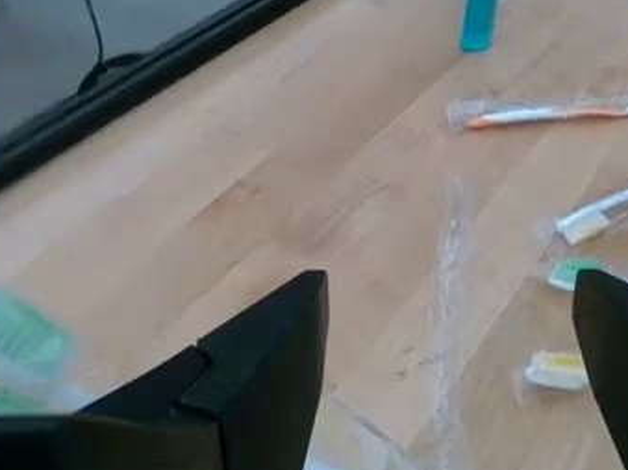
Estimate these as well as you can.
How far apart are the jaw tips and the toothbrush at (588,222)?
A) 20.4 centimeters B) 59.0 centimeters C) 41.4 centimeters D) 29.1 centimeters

D

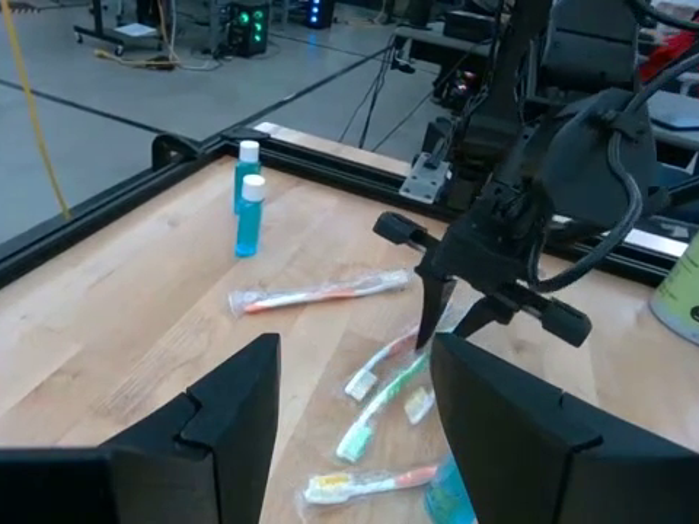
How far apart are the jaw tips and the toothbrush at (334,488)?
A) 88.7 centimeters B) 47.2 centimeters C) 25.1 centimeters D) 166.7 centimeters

C

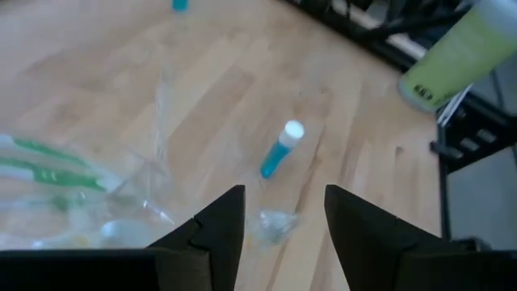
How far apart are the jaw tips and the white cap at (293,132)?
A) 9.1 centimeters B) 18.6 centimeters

B

